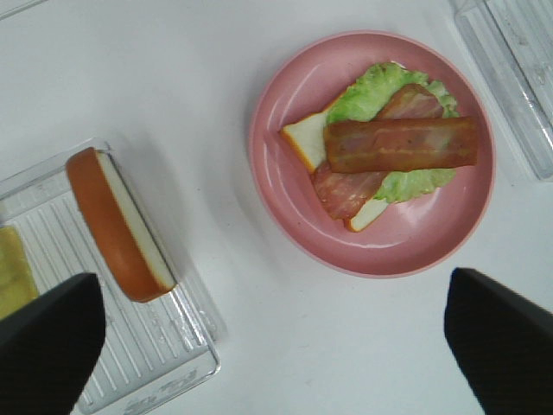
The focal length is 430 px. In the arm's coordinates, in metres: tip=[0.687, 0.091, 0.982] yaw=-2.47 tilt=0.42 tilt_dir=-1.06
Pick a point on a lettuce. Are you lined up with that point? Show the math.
Lettuce: pixel (361, 101)
Where the gripper would land: (247, 240)
Error right in the picture ~ 0.092 m
Error up in the picture ~ 0.119 m
Picture right, in the arm's axes = (cos(yaw), sin(yaw)) = (cos(-2.47), sin(-2.47)) = (-0.783, -0.622)
Picture up, in the arm's axes = (-sin(yaw), cos(yaw)) = (0.622, -0.783)
Move = error right * picture right + error up * picture up = 0.092 * (-0.783, -0.622) + 0.119 * (0.622, -0.783) = (0.002, -0.150) m
Goal = tip + move = (0.687, 0.091) + (0.002, -0.150) = (0.689, -0.059) m
Length of the move = sqrt(0.002**2 + (-0.150)**2) = 0.150 m
Lined up (within 0.02 m)? 0.150 >= 0.02, so no
